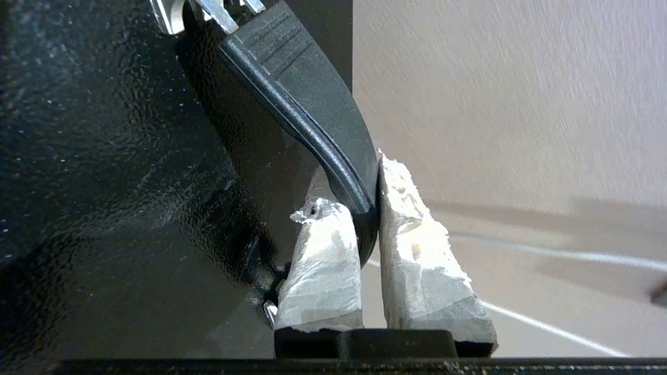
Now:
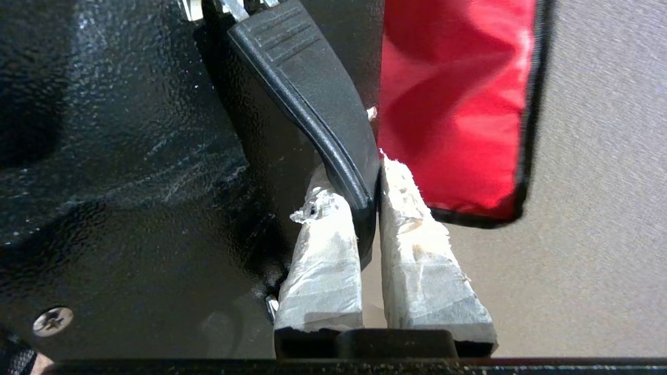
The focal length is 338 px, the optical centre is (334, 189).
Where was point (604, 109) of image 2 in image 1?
out of view
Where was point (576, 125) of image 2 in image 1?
out of view
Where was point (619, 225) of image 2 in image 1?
out of view
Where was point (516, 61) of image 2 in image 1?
out of view
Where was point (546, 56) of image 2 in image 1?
out of view
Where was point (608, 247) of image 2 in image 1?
out of view
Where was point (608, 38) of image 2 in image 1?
out of view
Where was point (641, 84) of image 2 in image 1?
out of view
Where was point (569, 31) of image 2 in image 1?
out of view
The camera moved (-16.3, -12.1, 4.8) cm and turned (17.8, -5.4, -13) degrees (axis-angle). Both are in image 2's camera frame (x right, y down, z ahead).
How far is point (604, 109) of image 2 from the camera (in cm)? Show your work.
Match in image 1: out of view, so can't triangulate
Estimated depth: about 21.0 cm
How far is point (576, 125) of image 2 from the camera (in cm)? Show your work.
Match in image 1: out of view, so can't triangulate
Estimated depth: about 22.3 cm
